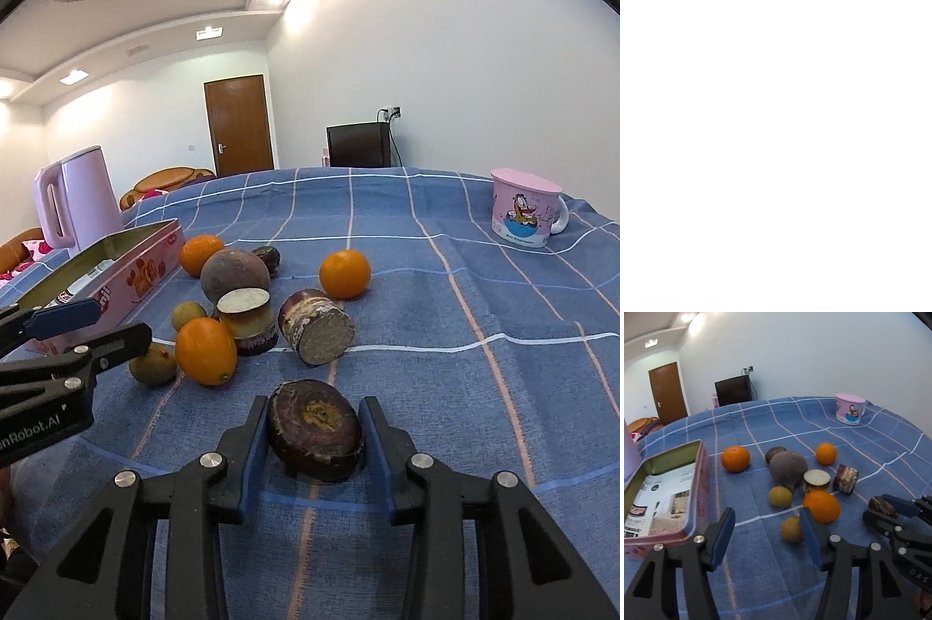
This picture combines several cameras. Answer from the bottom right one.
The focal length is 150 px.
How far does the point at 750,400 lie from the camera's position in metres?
1.521

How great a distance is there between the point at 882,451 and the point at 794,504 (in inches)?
9.56

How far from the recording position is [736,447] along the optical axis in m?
0.221

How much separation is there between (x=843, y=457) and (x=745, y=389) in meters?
1.564

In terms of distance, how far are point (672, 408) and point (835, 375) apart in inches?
161.02

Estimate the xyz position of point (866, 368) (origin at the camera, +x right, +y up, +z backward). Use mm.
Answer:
(641, 700, -716)

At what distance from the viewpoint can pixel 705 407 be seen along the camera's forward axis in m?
2.658

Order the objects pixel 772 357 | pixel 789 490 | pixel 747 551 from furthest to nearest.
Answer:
pixel 772 357
pixel 789 490
pixel 747 551

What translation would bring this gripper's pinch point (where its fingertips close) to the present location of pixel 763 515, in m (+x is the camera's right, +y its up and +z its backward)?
(-0.006, -0.013, -0.026)

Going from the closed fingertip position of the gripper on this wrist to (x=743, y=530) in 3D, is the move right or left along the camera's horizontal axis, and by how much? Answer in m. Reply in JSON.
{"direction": "left", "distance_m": 0.026}

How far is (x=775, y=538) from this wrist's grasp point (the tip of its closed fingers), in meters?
0.030

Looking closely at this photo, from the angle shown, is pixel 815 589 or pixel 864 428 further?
pixel 864 428

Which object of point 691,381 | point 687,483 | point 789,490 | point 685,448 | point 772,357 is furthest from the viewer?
point 691,381

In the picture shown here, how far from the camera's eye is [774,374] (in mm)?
1291

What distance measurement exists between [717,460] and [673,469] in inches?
3.99

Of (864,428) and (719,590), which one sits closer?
(719,590)

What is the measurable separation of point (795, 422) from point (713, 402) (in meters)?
2.221

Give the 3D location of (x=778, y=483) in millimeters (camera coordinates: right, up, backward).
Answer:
(1, -23, -184)

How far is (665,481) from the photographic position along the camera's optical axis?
0.213m

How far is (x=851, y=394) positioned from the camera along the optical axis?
35.86 inches

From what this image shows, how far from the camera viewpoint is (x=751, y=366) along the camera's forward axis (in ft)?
4.592

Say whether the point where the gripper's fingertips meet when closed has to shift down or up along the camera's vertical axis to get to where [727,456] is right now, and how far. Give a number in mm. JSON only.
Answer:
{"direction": "up", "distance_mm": 57}

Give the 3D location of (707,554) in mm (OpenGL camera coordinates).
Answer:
(-36, -46, -58)

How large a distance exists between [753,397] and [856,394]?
3.836 feet

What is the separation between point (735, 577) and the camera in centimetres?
9.5

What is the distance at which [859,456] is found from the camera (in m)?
0.241

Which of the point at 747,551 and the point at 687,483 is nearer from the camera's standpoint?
the point at 747,551
